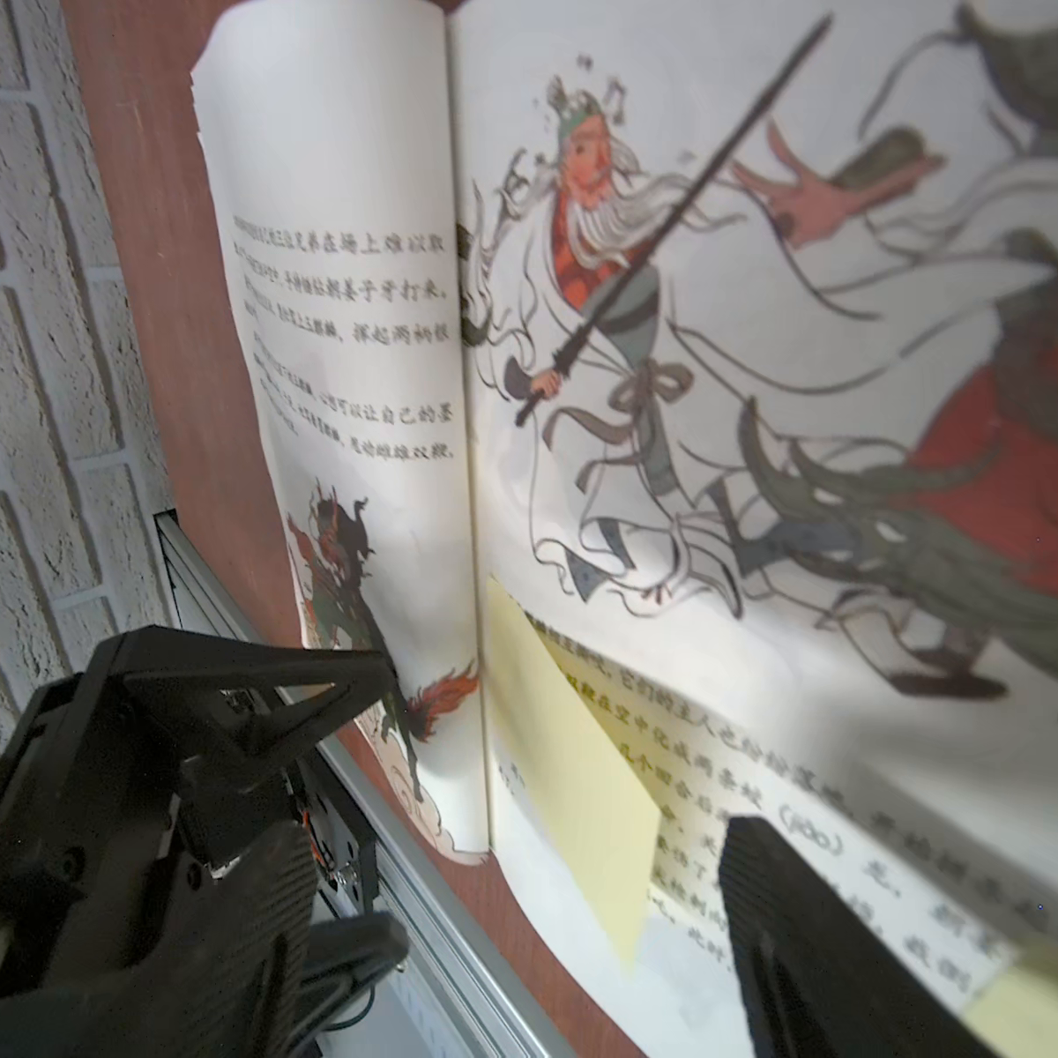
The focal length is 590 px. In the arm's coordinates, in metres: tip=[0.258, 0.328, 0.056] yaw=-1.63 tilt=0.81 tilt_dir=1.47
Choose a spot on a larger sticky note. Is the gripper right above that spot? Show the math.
Larger sticky note: at (571, 804)
Going straight down, the gripper lands at: (685, 717)
Gap right in the image: about -0.028 m
Gap up in the image: about -0.046 m
Image right, in the arm's axes = (cos(yaw), sin(yaw)) = (cos(-1.63), sin(-1.63)) = (-0.059, -0.998)
Image up, in the arm's axes = (-sin(yaw), cos(yaw)) = (0.998, -0.059)
Move = gap right * image right + gap up * image up = -0.028 * (-0.059, -0.998) + (-0.046) * (0.998, -0.059) = (-0.044, 0.031) m
New position = tip + move = (0.258, 0.328) + (-0.044, 0.031) = (0.214, 0.359) m
Length of the move = sqrt((-0.044)^2 + 0.031^2) = 0.054 m
Lined up (within 0.02 m)? 0.054 >= 0.02, so no
